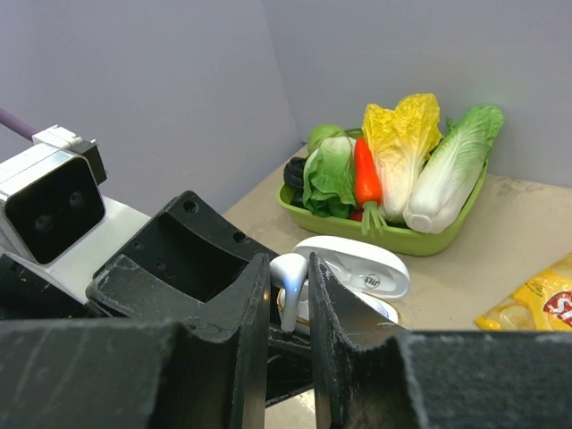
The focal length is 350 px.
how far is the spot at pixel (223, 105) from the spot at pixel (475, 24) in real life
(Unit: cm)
51.6 cm
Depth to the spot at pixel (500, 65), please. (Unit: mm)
570 mm
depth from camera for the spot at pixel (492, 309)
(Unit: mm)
466 mm
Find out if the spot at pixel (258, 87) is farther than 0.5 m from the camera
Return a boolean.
True
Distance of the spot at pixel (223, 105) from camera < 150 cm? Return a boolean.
True
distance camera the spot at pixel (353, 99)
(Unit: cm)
80.8 cm
